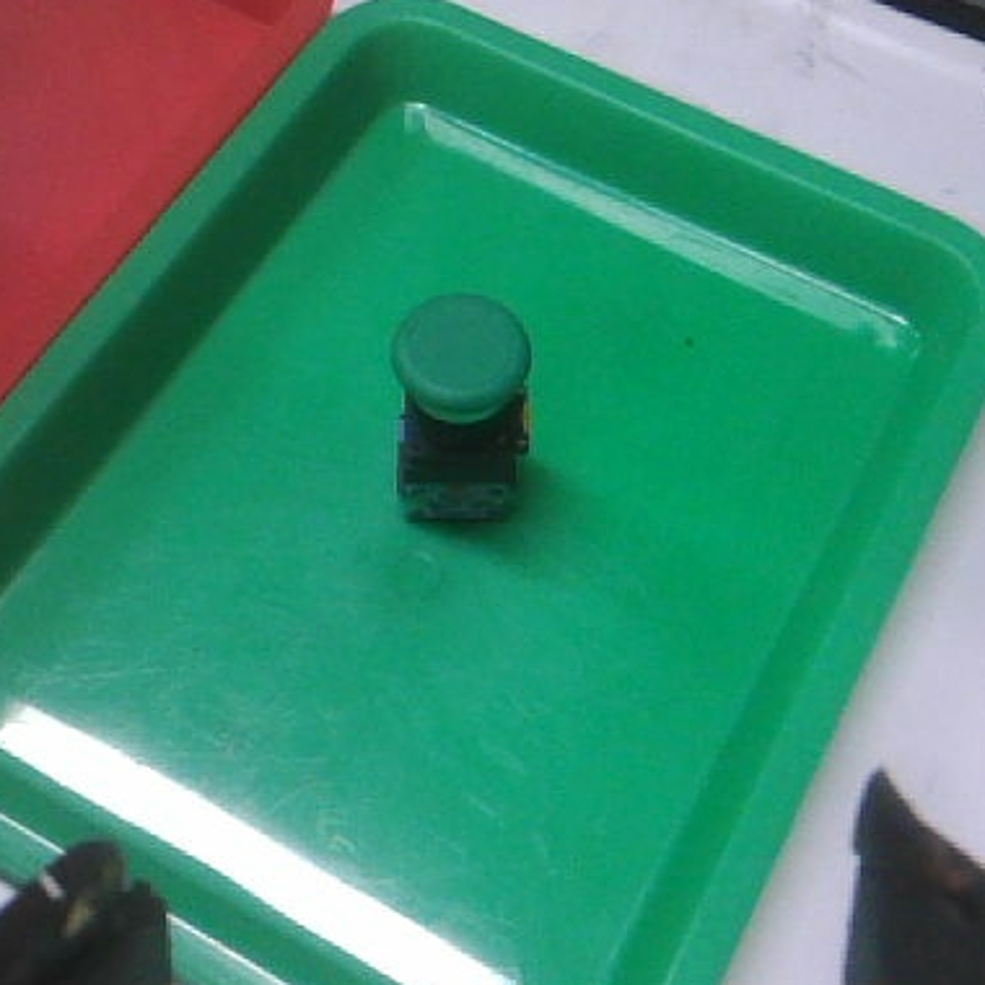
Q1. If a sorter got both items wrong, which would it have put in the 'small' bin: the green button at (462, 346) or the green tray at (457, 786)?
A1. The green tray.

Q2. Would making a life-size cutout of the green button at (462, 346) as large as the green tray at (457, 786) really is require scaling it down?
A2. No.

